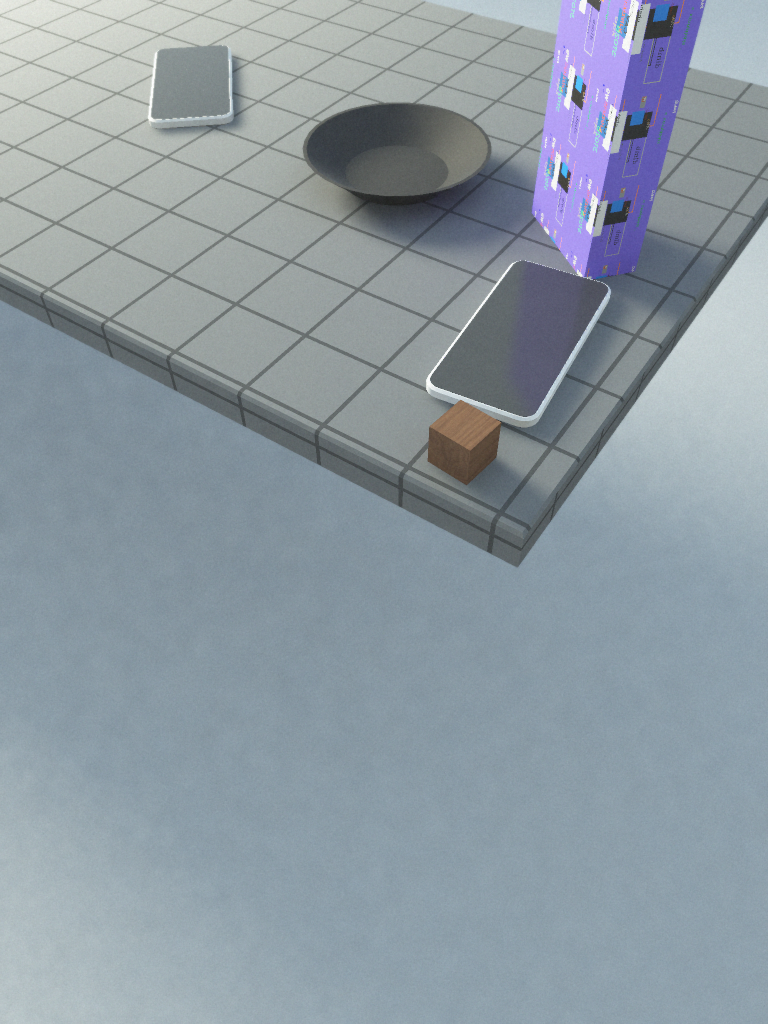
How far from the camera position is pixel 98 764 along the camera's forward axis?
104.6 cm

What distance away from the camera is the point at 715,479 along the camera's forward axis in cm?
133.9

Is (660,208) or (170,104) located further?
(170,104)

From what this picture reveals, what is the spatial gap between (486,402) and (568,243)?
0.17m

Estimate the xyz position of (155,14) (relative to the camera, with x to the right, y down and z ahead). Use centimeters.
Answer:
(-23.9, -52.1, 87.3)

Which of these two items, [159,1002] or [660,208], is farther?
[159,1002]

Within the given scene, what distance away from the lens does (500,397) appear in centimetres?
48.8

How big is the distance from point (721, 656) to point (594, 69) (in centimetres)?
85.6

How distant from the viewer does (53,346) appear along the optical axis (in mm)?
1561

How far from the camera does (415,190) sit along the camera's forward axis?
64.1 cm

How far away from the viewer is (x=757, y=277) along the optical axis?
1682 millimetres

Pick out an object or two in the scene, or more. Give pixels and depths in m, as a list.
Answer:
- cube (463, 441): 0.439 m

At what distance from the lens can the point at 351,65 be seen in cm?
79.1

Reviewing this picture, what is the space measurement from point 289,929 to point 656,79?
2.883 ft

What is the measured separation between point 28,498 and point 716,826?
1091 millimetres

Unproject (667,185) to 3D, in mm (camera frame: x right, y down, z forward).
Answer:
(221, -255, 651)

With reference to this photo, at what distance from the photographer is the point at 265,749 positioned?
1057 mm

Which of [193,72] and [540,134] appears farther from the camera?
[193,72]
